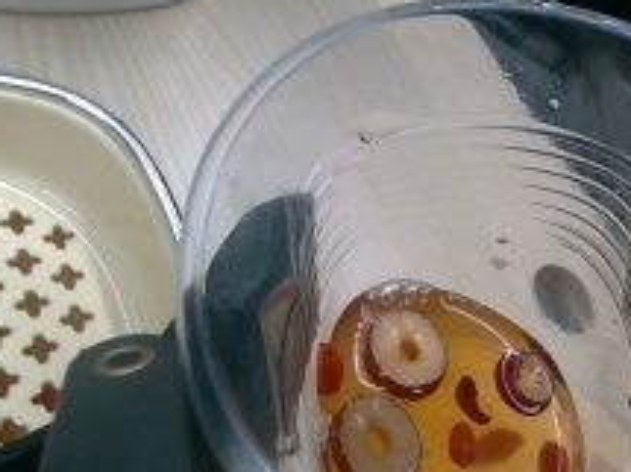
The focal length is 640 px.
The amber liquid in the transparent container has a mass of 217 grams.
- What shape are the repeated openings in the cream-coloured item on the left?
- Small crosses or four-petalled flowers
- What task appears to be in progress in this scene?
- A drink with sliced fruit and red pieces in it appears to be being prepared or handled.
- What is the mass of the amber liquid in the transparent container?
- 217 grams
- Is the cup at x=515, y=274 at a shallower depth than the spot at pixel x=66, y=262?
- yes
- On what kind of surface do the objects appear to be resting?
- A pale, wood-grained tabletop
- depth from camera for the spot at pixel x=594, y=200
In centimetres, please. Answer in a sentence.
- I'd estimate 12.9 centimeters.
